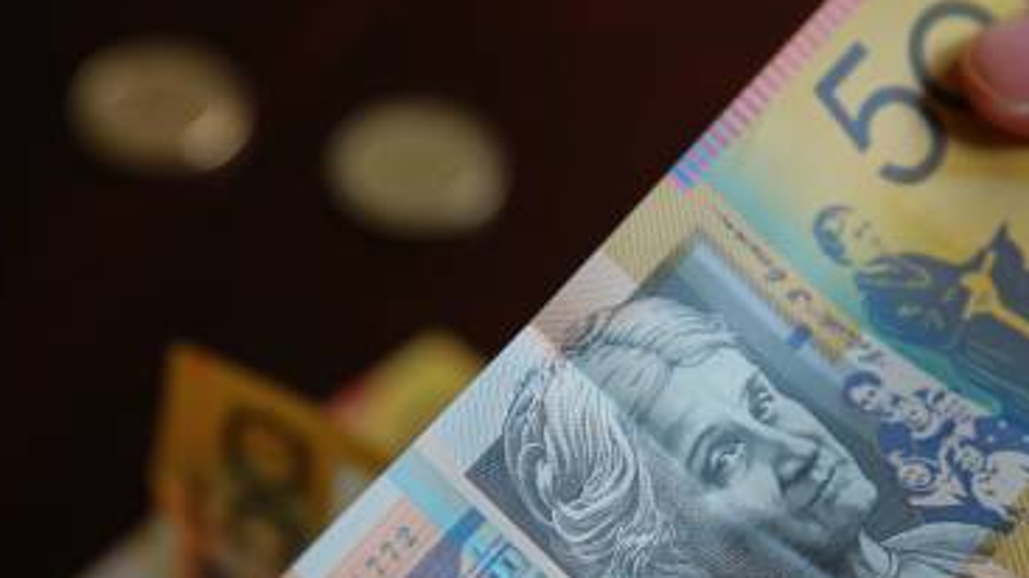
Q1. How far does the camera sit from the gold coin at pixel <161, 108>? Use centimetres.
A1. I'd estimate 32.8 centimetres.

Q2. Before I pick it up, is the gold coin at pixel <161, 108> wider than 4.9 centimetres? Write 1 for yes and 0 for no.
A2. 0

